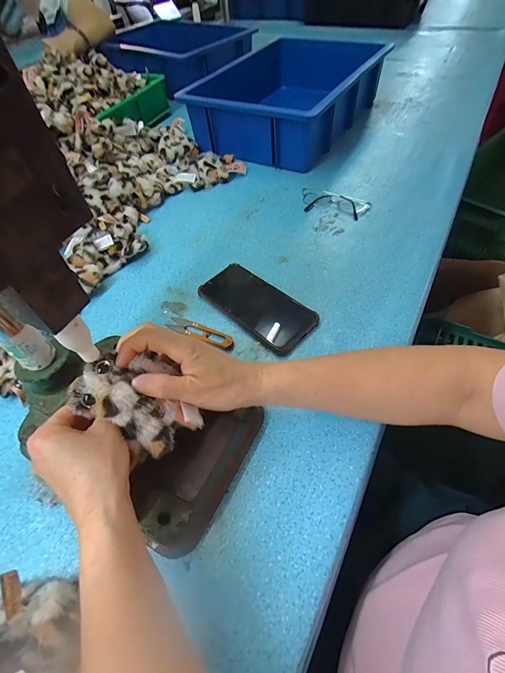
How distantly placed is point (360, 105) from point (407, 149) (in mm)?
161

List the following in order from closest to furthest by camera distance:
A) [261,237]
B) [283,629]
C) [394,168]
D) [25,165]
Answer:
1. [25,165]
2. [283,629]
3. [261,237]
4. [394,168]

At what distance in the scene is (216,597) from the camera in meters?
0.273

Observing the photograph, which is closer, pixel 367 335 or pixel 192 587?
pixel 192 587

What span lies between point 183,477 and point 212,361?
0.106 m

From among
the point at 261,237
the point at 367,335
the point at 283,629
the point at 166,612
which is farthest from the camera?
the point at 261,237

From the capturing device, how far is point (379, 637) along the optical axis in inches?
12.17

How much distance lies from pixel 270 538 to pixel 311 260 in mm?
373

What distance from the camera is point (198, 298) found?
479 mm

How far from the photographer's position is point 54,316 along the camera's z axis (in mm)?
201

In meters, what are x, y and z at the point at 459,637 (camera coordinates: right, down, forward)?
(0.125, 0.182, 0.200)

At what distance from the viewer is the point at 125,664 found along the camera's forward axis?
17.4 centimetres

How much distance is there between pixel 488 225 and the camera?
1.009 metres

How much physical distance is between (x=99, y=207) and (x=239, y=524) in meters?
0.534

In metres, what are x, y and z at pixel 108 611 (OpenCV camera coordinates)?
(-0.082, 0.156, 0.188)

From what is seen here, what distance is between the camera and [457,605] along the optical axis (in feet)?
0.709

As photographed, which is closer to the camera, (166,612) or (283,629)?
(166,612)

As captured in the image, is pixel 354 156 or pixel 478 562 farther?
pixel 354 156

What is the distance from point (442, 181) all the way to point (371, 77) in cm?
34.1

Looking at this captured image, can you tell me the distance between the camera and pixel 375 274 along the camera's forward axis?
480mm

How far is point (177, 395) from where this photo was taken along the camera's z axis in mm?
273

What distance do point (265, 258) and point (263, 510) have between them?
0.358 metres

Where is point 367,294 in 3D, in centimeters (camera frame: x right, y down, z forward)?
(16.0, -5.8, 46.0)
